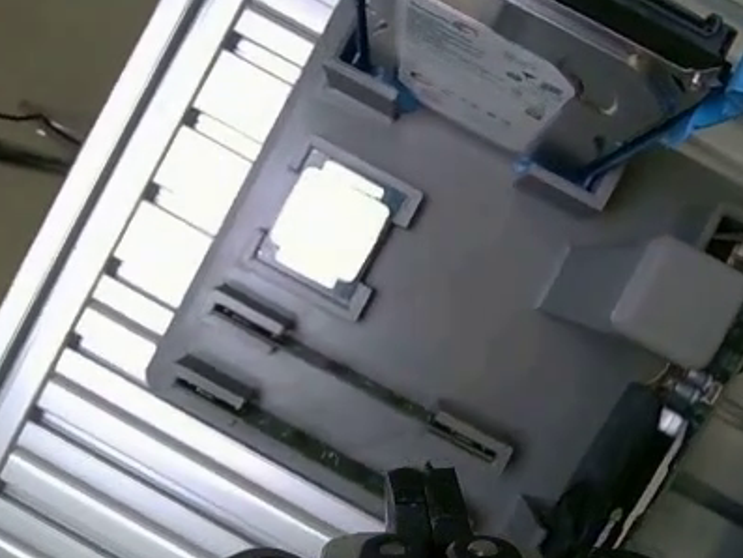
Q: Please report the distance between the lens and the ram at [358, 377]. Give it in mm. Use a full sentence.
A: The ram at [358, 377] appears at a camera distance of 329 millimeters.
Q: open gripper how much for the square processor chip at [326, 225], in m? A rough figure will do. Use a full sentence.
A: To fit around the square processor chip at [326, 225], the fingers should spread 0.04 meters.
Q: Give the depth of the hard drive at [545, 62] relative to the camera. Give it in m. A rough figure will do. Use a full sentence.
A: The distance between the lens and the hard drive at [545, 62] is 0.21 meters.
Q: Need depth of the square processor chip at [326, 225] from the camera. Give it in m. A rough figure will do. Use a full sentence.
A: The distance from the camera to the square processor chip at [326, 225] is 0.32 meters.
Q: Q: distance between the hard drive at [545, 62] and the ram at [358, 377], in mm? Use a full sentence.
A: The estimated distance from the ram at [358, 377] to the hard drive at [545, 62] is 169 millimeters.
